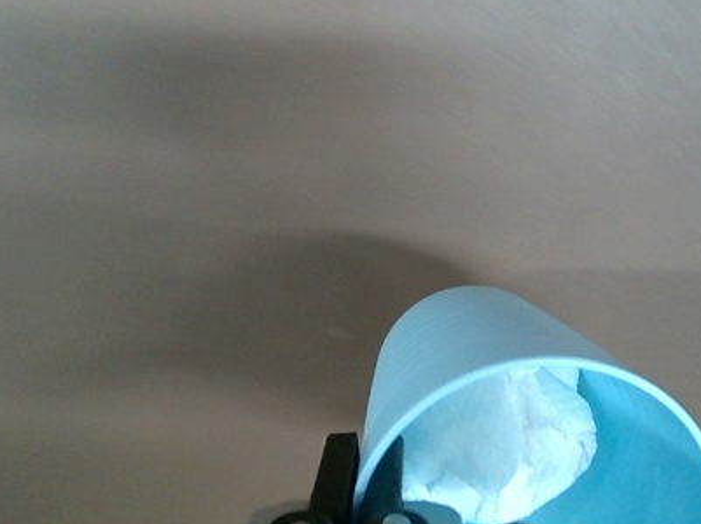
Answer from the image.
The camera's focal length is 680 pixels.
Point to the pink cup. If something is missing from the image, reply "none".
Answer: none
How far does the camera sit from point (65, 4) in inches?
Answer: Approx. 8.7 in.
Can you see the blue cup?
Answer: Yes.
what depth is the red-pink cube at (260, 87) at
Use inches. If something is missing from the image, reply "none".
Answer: none
